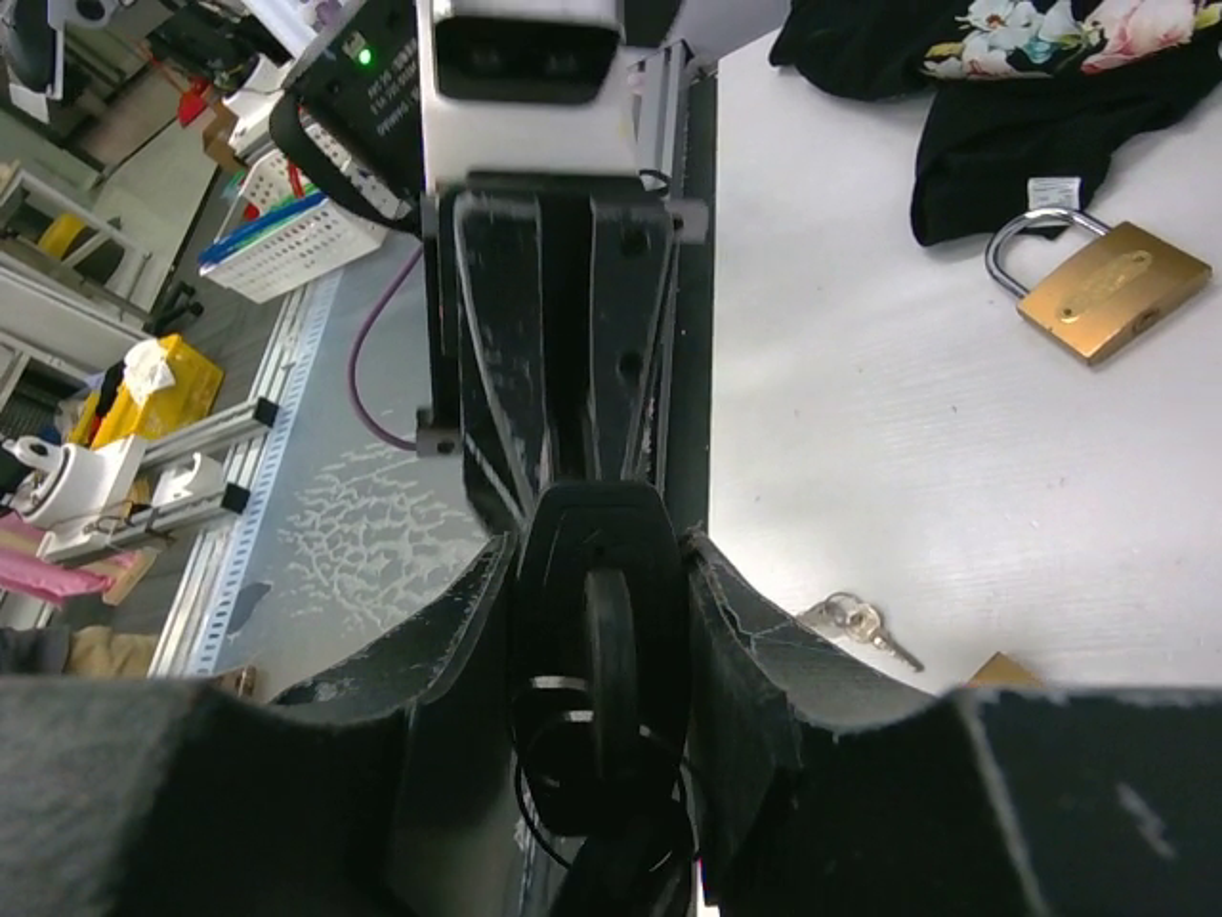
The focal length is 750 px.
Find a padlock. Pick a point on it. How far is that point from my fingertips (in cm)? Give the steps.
Where the fingertips would meet: pixel (601, 545), depth ≈ 14.9 cm
Padlock: pixel (1127, 281), depth ≈ 36.1 cm
Forward = object depth − fingertip depth = 36.1 − 14.9 = 21.2 cm
Right of the fingertips ≈ 25.5 cm
Down from the fingertips ≈ -10.5 cm
Distance = √(forward² + right² + down²) = √(21.2² + 25.5² + (-10.5)²) = 34.8 cm
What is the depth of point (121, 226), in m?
4.199
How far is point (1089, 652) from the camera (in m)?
0.319
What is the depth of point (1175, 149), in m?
0.393
